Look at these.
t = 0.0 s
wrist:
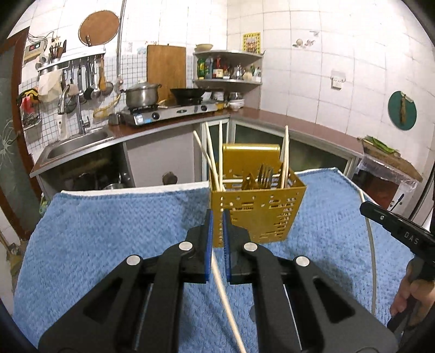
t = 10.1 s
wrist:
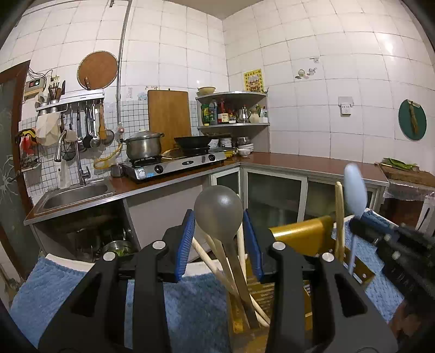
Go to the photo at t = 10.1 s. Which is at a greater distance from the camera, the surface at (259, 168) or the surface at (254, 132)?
the surface at (254, 132)
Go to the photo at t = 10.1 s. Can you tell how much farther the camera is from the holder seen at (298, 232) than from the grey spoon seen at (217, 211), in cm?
approx. 3.3cm
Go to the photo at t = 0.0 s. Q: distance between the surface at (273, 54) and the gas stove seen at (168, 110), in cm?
approx. 128.2cm
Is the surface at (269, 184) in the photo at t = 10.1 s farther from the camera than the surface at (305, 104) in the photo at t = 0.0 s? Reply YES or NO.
NO
